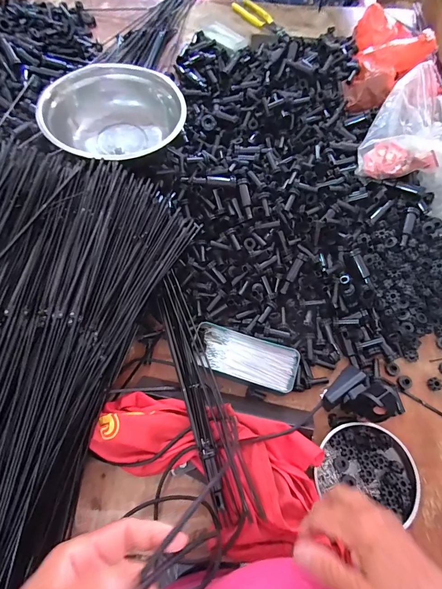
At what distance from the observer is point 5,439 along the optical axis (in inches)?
14.10

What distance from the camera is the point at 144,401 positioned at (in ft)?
1.46

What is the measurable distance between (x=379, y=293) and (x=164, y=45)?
76.2 centimetres

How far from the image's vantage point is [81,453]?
0.41m

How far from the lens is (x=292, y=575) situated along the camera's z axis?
29.5 centimetres

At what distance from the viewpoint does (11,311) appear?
1.278 feet

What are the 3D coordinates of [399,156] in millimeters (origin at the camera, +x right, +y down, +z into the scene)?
(292, -225, 531)

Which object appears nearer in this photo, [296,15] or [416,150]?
[416,150]

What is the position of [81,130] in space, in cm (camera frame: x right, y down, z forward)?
(-24.7, -29.1, 59.9)

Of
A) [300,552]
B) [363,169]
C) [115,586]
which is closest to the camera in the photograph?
[115,586]

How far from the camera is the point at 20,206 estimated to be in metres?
0.43

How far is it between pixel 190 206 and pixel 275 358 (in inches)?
10.84

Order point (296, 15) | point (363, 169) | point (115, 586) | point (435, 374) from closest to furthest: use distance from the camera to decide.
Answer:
point (115, 586), point (435, 374), point (363, 169), point (296, 15)

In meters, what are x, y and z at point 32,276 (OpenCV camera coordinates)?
(-0.227, -0.021, 0.405)

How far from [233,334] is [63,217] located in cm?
28.0

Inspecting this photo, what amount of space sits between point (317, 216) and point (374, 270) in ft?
0.40

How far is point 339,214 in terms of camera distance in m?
0.51

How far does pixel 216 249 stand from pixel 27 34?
68.3 centimetres

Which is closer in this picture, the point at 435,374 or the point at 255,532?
the point at 255,532

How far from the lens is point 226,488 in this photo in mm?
395

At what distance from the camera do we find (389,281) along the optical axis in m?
0.50

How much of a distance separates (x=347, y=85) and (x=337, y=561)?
722mm

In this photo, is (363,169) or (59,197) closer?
(59,197)
